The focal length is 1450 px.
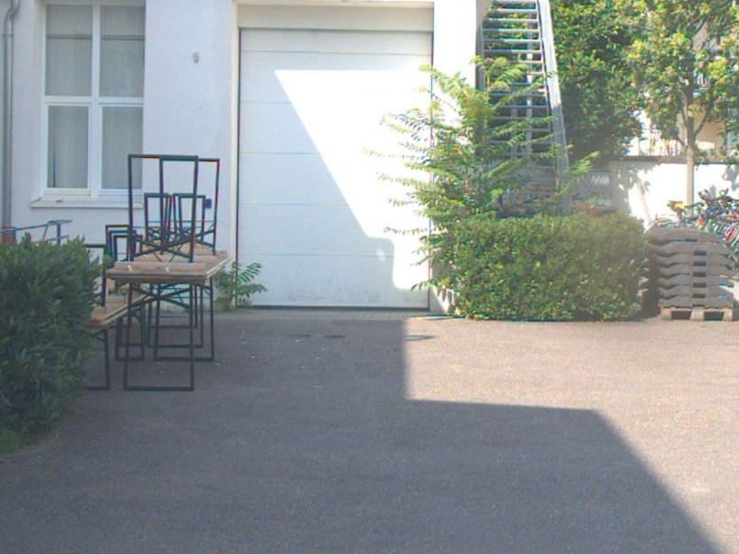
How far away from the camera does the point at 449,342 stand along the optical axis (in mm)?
13469

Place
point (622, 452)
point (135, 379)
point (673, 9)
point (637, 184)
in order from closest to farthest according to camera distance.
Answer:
point (622, 452) < point (135, 379) < point (673, 9) < point (637, 184)

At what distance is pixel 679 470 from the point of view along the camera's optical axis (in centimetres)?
760

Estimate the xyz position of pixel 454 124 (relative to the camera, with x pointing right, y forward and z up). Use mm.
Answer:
(1035, 17553, 1772)

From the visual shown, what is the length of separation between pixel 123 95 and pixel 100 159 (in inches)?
34.5

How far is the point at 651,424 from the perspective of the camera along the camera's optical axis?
356 inches

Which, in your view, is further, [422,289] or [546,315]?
[422,289]

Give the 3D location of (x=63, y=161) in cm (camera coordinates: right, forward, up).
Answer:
(-384, 1846, 140)

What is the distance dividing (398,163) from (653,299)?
363 centimetres

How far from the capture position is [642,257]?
629 inches

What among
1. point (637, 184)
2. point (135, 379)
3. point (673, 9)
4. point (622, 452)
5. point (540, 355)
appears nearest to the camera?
point (622, 452)

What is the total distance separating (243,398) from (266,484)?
269cm

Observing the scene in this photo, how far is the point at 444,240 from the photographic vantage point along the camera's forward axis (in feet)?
56.3

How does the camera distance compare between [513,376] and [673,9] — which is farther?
[673,9]

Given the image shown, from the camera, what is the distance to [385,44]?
18.2 metres

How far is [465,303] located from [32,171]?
18.1ft

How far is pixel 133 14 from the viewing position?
18182 millimetres

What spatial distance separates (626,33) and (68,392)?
22.3 meters

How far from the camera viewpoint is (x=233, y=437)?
8374mm

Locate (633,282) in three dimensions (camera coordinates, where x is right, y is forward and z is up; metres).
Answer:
(2.90, 15.84, -0.06)

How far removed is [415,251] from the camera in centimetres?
1840

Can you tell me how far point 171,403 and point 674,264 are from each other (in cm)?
811

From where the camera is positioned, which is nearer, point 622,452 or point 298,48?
point 622,452
